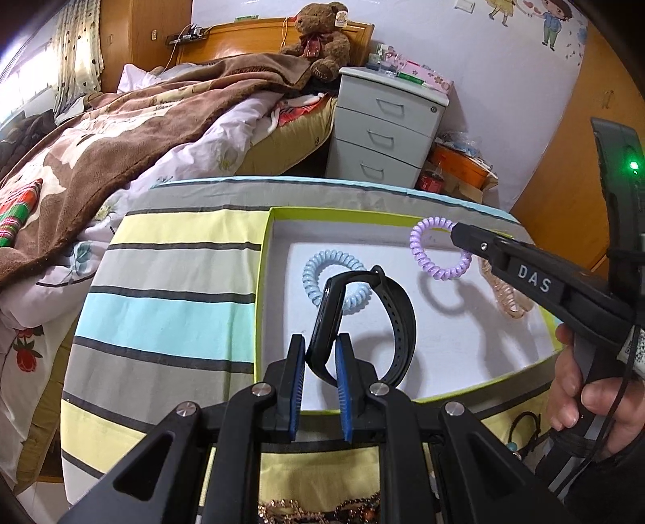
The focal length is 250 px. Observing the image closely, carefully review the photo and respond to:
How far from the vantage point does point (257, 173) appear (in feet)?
2.12

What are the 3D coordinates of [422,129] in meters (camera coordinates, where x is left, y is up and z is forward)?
(-0.369, 0.527, 0.718)

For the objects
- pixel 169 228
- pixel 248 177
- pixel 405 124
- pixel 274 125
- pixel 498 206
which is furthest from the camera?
pixel 498 206

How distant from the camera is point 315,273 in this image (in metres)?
0.19

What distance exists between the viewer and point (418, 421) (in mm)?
63

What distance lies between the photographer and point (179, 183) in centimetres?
25.5

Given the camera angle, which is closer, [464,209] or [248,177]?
[248,177]

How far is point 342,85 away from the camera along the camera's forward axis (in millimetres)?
701

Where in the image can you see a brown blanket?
(121, 133)

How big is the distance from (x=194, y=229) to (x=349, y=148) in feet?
2.85

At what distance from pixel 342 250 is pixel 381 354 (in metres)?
0.10

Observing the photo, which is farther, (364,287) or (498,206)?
(498,206)

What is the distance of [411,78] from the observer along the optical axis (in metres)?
0.74

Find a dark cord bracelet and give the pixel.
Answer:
(524, 439)

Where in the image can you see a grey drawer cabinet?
(383, 125)

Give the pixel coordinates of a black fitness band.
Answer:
(387, 315)

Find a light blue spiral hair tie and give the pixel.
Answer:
[321, 262]

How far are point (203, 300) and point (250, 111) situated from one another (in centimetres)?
58.8

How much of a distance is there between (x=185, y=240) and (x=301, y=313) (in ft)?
0.42

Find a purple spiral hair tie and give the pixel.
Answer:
(440,250)

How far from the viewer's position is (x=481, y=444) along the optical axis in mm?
46

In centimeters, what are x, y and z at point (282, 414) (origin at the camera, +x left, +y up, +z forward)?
(1.1, -4.2, 6.7)

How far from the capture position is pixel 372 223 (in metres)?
0.21
